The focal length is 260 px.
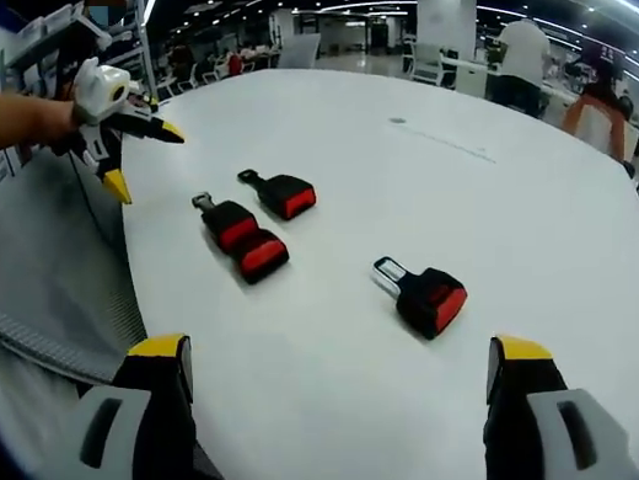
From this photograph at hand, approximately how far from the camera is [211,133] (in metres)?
0.631

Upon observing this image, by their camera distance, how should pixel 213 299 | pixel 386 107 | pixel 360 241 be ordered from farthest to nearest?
pixel 386 107
pixel 360 241
pixel 213 299

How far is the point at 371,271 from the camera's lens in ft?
0.872

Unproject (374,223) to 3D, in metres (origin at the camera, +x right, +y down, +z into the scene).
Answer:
(0.069, -0.021, 0.324)

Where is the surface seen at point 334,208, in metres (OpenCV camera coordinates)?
(0.021, -0.043, 0.351)

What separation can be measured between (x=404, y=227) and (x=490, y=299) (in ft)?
0.461

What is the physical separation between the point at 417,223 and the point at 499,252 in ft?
0.382

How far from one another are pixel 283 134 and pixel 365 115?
26.8cm

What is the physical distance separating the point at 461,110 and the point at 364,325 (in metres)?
0.918

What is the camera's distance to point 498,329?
0.196 metres

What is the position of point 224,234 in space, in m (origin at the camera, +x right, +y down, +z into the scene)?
(-0.105, -0.006, 0.274)

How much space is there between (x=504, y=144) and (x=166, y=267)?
81.0cm

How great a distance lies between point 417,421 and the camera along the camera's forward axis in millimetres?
150

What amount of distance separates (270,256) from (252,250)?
0.77 inches

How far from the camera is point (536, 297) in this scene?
21.2 centimetres

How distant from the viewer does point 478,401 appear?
0.492 ft

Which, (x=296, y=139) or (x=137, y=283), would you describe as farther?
(x=296, y=139)

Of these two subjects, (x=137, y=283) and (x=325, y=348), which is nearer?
(x=325, y=348)

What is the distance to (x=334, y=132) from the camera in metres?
0.585

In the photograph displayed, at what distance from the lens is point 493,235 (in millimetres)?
290

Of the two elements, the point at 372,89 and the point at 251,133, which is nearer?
the point at 251,133

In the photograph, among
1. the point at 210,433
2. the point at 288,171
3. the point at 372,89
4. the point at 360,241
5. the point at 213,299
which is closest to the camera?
the point at 210,433

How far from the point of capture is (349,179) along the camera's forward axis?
0.412 m
